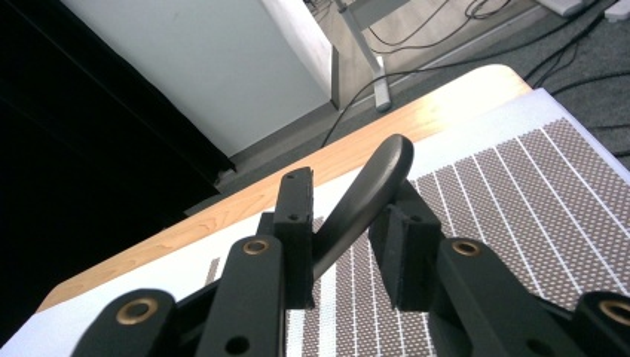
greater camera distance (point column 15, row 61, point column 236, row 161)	Point column 236, row 161.
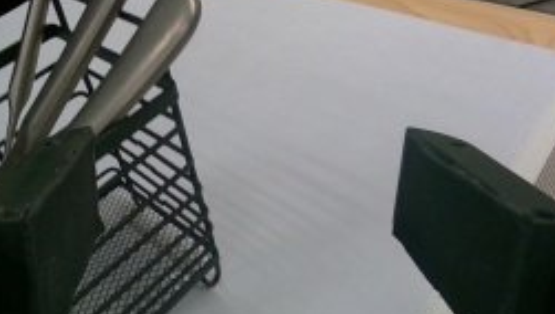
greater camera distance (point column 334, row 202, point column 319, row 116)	Point column 319, row 116.
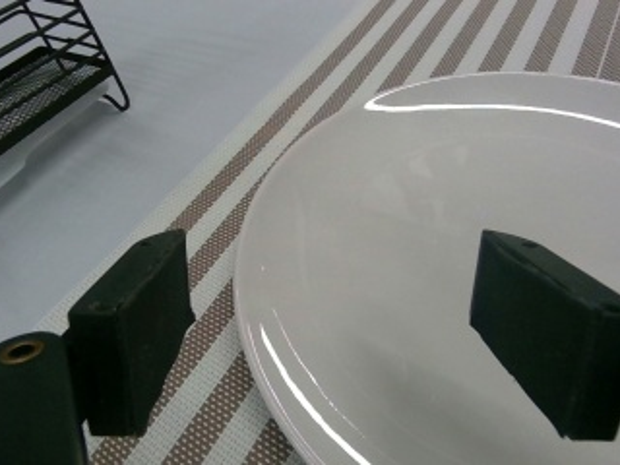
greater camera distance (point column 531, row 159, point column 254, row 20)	Point column 254, row 20.
